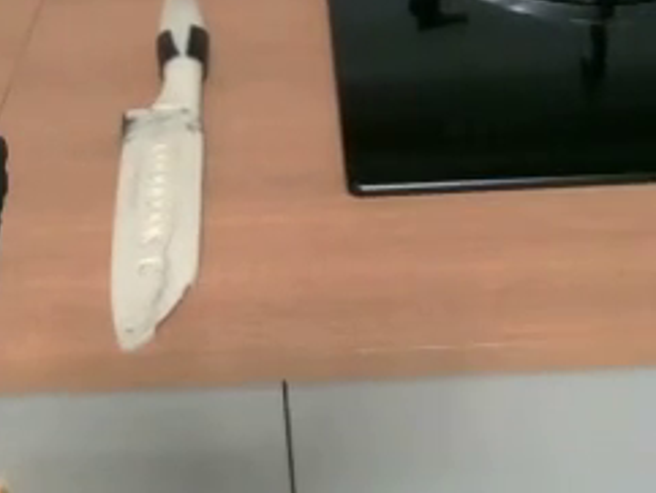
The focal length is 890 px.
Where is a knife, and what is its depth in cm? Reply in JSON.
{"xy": [156, 238], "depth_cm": 40.7}
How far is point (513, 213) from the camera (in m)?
0.42
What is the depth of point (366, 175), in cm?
44.5
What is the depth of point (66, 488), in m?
0.49
